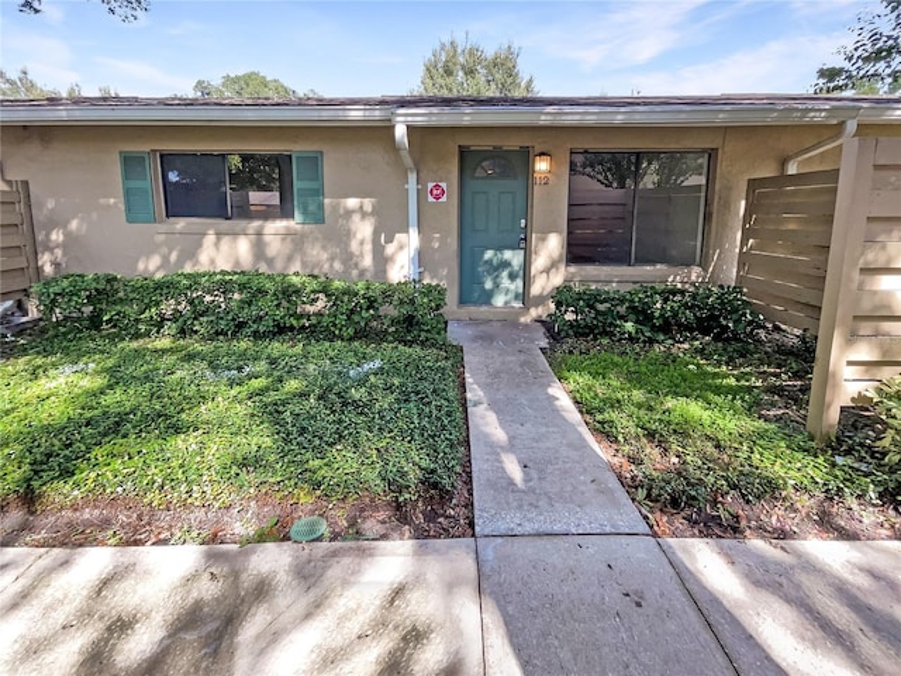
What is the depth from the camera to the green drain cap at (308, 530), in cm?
253.9
